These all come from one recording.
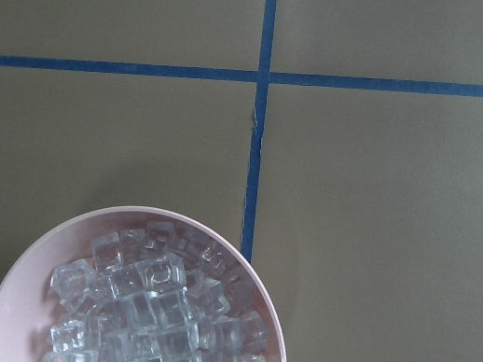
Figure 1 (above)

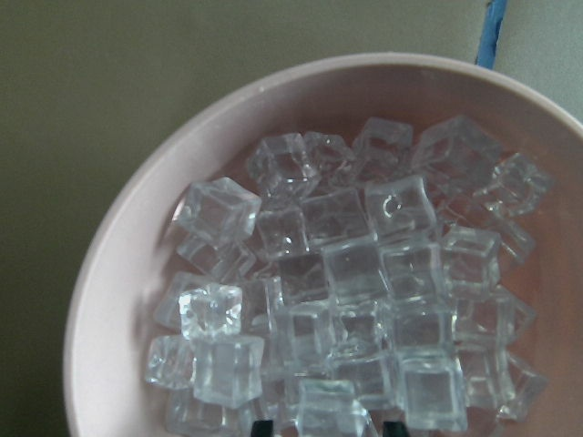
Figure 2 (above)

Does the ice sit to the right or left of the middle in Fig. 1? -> left
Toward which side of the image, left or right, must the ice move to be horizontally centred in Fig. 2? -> left
